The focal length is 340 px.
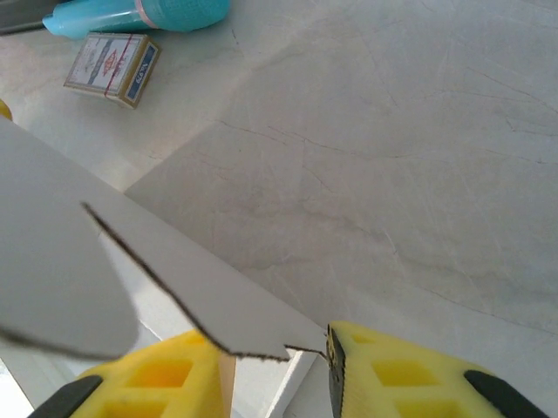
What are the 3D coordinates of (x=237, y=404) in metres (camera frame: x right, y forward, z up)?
(-0.021, 0.191, -0.109)

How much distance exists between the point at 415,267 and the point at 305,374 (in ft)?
0.263

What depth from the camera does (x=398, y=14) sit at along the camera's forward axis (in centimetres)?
20.9

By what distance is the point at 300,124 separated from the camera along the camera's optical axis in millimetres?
219

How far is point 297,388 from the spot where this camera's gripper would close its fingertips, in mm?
106

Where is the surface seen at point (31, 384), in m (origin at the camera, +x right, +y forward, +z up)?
(-0.190, 0.266, -0.137)

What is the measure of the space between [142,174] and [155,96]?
0.070 meters

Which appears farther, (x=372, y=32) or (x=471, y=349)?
(x=372, y=32)

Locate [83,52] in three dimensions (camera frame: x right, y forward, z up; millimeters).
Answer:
(-180, 319, 148)

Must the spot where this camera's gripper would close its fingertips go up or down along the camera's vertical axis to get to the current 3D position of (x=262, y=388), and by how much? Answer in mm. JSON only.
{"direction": "down", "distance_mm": 63}

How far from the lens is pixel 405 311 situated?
0.167m

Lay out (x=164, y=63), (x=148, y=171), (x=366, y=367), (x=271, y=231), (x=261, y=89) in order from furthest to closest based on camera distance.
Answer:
(x=164, y=63) > (x=148, y=171) > (x=261, y=89) > (x=271, y=231) > (x=366, y=367)

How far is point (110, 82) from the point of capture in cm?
28.7

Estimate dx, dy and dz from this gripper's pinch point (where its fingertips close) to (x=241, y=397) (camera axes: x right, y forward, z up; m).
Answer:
(-0.021, 0.099, -0.071)

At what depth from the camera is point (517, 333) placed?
5.77 inches

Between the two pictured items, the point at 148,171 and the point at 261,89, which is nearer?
the point at 261,89

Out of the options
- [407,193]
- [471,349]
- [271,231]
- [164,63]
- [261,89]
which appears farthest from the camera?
[164,63]

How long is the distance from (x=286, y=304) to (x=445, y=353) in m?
0.082

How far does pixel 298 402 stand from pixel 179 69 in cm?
25.9

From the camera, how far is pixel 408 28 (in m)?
0.204

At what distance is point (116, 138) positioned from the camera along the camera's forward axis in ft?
0.970

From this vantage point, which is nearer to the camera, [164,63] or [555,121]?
[555,121]

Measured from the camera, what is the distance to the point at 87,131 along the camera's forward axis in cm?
31.6

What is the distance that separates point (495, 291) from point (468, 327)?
2.1cm

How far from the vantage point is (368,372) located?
65mm

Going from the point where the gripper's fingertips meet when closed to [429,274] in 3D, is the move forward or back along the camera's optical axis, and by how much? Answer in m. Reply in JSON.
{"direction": "forward", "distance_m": 0.074}
